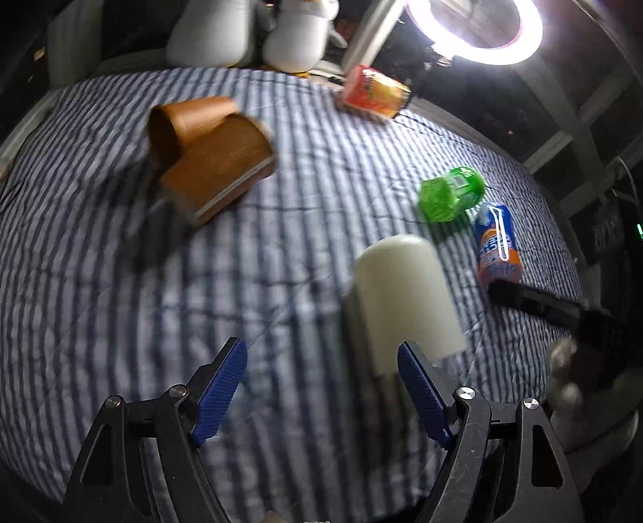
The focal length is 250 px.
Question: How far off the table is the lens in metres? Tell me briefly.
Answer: The camera is at 0.185 meters.

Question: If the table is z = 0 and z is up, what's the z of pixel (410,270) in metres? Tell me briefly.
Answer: Its height is 0.063 meters.

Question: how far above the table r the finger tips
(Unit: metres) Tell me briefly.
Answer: The drop is 0.059 meters.

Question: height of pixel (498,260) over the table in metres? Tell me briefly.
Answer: It's 0.044 meters up.

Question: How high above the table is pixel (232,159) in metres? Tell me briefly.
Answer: It's 0.054 meters up.

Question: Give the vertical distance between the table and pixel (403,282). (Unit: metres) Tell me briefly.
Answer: It's 0.060 meters up.

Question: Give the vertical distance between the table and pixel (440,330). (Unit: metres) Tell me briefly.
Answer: Its height is 0.070 meters.

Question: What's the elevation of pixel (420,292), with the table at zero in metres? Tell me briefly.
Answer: Its height is 0.065 meters.

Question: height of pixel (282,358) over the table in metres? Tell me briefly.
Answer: Its height is 0.000 meters.

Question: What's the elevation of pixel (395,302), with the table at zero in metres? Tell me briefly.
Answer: It's 0.054 meters up.

